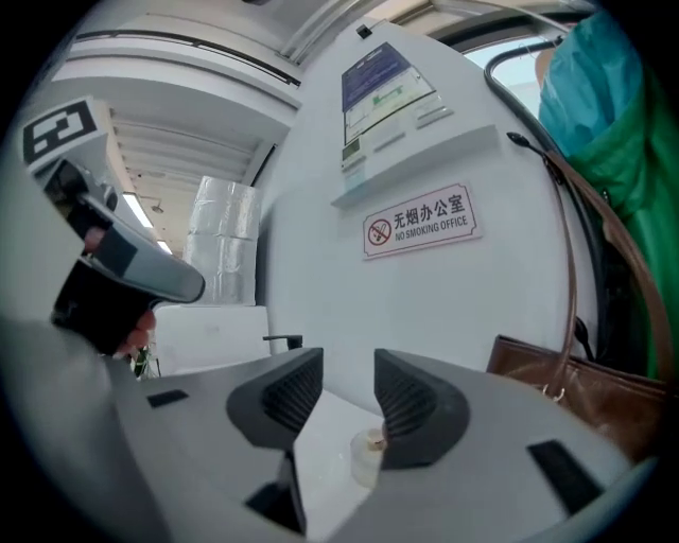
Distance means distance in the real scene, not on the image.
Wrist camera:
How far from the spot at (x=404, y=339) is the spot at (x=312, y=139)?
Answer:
Just about 93.4 centimeters.
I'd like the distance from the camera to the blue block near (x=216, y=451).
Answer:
The camera can't see the blue block from here.
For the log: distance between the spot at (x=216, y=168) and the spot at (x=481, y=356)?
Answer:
roughly 266.0 centimeters
